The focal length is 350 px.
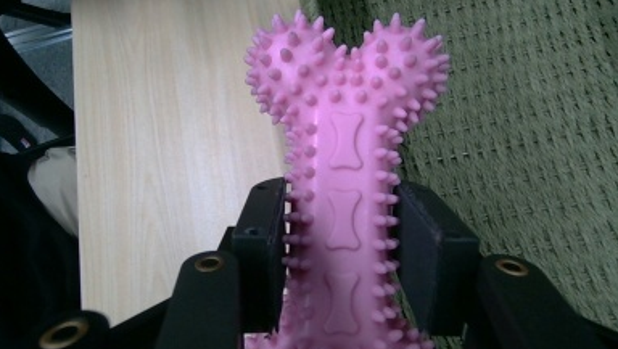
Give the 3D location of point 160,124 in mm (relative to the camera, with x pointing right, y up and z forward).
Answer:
(-137, 46, 320)

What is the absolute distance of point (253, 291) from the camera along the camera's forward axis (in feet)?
0.229

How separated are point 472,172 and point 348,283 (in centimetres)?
22.6

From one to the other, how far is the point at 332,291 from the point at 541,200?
0.244m

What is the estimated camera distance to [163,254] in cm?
28.6

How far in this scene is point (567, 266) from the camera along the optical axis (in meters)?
0.240

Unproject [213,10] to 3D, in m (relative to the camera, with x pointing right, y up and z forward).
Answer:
(-0.095, 0.163, 0.347)

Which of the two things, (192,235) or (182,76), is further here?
(182,76)

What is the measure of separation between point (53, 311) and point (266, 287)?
41.9 centimetres

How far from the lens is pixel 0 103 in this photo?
1.207 metres

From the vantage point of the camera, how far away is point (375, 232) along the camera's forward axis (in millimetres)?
77

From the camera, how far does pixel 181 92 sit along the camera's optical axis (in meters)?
0.326

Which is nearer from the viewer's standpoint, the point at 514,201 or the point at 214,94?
the point at 514,201

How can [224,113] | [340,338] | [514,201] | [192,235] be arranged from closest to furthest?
1. [340,338]
2. [514,201]
3. [192,235]
4. [224,113]

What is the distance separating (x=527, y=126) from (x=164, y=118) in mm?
305

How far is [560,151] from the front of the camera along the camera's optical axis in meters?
0.262

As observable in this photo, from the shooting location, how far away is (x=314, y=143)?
0.080m
